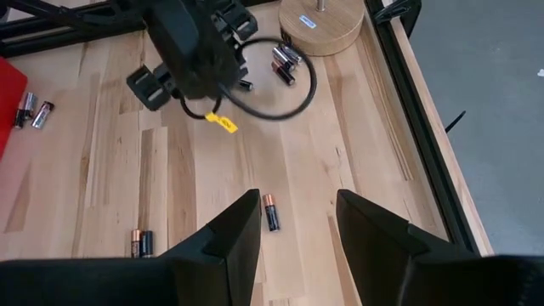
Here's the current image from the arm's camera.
If the image were wrongly displayed as its mirror image, which way would one look from the small dark battery at (148, 249) to find the round wooden disc, left or right?
(A) right
(B) left
B
Looking from the bottom of the picture upward, is the round wooden disc seen earlier than the black-and-copper battery at (270, 209)?
(A) yes
(B) no
B
Select true or false: the small dark battery at (148, 249) is to the right of the round wooden disc.
(A) false
(B) true
A
If you slide a sheet of paper down over the printed photo from its top edge, which of the round wooden disc or the small dark battery at (148, 249) gets hidden first?
(A) the round wooden disc
(B) the small dark battery
A
